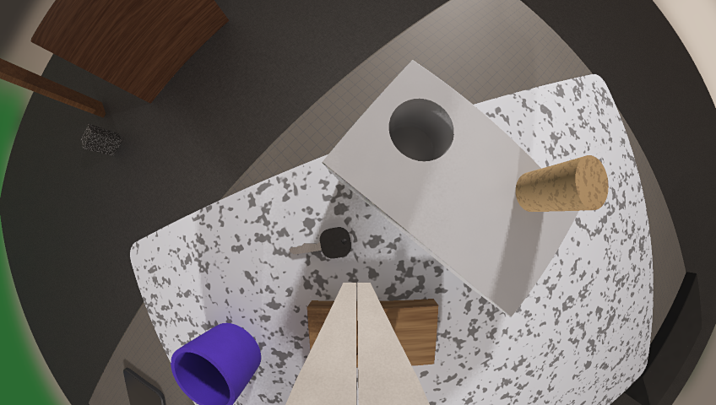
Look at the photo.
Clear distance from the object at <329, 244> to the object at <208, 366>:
8.7 centimeters
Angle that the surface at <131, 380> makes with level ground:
1°
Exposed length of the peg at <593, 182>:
4.9 centimeters
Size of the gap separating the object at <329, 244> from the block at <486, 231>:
2.6 centimeters
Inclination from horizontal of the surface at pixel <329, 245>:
0°
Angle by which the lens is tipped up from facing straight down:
4°
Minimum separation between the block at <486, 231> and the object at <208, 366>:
15.2 centimeters
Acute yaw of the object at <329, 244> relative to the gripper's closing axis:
10°
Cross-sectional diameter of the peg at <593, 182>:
2.2 centimeters
